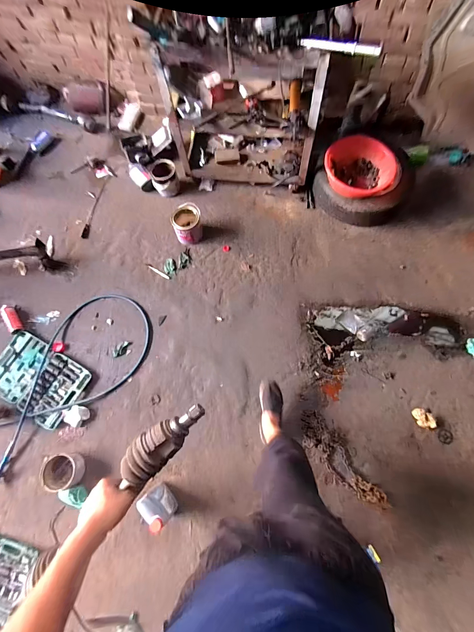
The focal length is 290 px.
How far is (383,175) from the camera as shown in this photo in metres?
1.545

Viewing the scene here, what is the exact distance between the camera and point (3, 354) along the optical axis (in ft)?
5.044

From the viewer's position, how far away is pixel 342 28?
111.7 cm

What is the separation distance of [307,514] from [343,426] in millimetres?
815

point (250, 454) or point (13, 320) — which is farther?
point (13, 320)

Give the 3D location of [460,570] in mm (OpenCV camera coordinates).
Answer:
(887, 1010, 1148)

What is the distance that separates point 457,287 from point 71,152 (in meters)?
2.556

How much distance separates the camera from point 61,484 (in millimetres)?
1326

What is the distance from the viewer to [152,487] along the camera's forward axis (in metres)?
1.281

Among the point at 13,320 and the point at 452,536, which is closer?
the point at 452,536

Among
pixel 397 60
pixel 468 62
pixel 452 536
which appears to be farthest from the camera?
pixel 397 60

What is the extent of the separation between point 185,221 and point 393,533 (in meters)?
1.826

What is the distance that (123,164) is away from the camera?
2.001 meters

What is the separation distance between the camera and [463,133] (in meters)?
1.652

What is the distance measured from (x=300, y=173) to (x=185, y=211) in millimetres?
695

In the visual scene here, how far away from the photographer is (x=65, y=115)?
6.936 ft

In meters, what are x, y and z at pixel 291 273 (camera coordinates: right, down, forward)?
(0.310, -0.241, 1.646)

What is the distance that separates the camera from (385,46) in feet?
5.077

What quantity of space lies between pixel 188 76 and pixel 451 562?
2494 millimetres

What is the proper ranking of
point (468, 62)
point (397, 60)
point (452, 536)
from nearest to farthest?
point (452, 536) → point (468, 62) → point (397, 60)

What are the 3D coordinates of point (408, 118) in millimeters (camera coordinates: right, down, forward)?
(1015, -1167, 1708)

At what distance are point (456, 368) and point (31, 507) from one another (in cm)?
210.2
